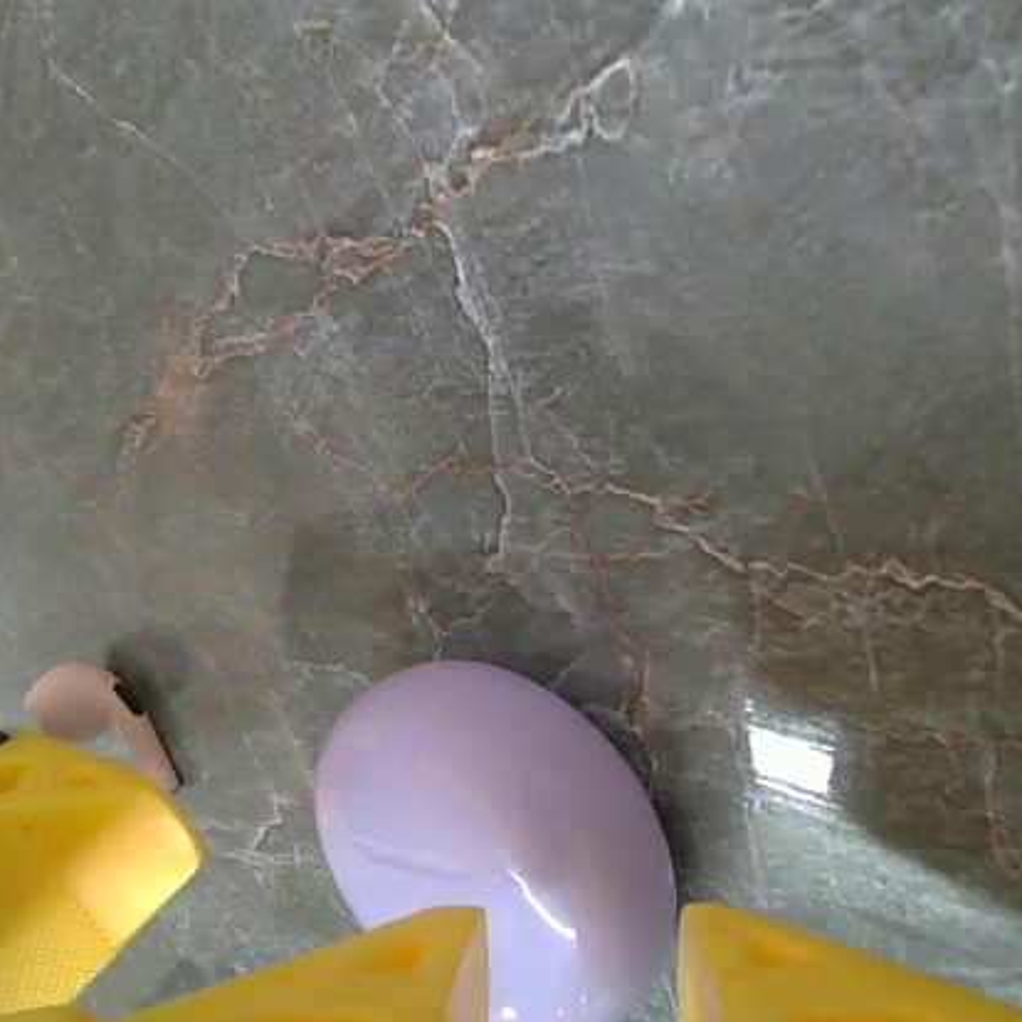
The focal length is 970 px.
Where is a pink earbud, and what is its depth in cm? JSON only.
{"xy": [99, 704], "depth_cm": 18.2}
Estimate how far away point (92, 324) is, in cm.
14.8
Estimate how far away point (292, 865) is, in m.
0.17
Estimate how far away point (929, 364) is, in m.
0.08
